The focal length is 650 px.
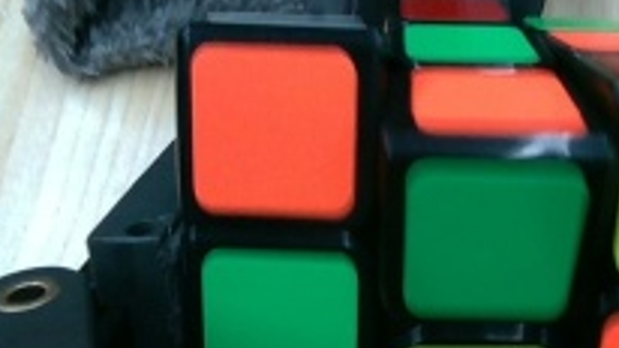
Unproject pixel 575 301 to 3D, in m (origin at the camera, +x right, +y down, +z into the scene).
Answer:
(0.025, 0.012, 0.058)

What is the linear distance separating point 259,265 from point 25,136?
0.127m

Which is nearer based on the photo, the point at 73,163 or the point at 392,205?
the point at 392,205

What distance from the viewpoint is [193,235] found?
0.205 ft

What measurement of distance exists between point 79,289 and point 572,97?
0.179 feet

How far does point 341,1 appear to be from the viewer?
113 mm

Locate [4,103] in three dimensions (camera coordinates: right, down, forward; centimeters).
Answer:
(-7.7, -1.8, 17.8)

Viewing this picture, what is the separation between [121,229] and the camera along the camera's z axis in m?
0.072

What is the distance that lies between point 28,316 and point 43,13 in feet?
0.357

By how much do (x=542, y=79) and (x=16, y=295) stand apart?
61mm

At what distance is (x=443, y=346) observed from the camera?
0.061 meters

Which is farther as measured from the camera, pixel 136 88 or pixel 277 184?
pixel 136 88

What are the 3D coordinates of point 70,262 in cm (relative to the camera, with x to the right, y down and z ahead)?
(-5.1, 1.9, 14.9)

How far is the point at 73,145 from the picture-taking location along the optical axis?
0.167 m

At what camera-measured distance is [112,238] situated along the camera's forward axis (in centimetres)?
7.0

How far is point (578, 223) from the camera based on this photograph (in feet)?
0.180

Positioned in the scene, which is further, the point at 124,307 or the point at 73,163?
the point at 73,163

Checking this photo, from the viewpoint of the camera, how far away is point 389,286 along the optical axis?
60 mm

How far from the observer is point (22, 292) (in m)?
0.075

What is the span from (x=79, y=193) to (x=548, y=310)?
0.125 metres
